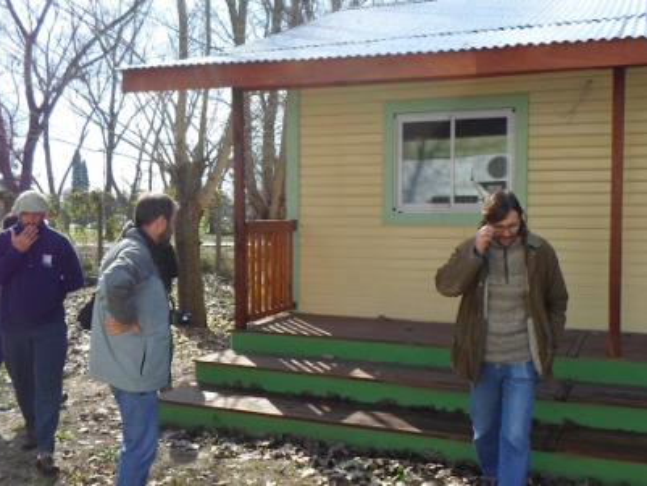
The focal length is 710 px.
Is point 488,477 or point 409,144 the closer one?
point 488,477

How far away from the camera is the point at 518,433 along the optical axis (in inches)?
138

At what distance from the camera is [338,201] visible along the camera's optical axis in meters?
7.08

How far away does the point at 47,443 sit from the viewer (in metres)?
4.52

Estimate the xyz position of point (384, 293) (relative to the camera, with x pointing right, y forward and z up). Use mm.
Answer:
(602, 6947, -491)

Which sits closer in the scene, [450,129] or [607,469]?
[607,469]

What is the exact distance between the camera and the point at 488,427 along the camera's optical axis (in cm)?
380

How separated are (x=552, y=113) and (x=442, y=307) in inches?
79.5

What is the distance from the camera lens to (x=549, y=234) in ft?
20.6

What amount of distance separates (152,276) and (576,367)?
3273 millimetres

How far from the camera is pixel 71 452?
4.89 metres

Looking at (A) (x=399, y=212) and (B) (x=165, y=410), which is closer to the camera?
(B) (x=165, y=410)

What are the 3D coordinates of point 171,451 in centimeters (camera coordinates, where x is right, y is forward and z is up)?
(-106, 493, -145)

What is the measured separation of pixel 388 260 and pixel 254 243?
1.32m

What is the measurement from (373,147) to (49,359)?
3.69 metres

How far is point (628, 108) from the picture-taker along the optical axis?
5994 mm

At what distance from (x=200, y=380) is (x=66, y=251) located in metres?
1.83

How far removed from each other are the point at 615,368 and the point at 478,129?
2509 millimetres

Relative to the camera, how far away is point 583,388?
495 cm

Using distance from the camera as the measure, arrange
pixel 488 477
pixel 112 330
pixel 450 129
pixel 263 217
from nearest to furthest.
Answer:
pixel 112 330 < pixel 488 477 < pixel 450 129 < pixel 263 217

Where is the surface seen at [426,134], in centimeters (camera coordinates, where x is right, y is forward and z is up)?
(98, 672, 103)

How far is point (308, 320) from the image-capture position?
22.4 ft

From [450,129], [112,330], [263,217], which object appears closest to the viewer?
[112,330]
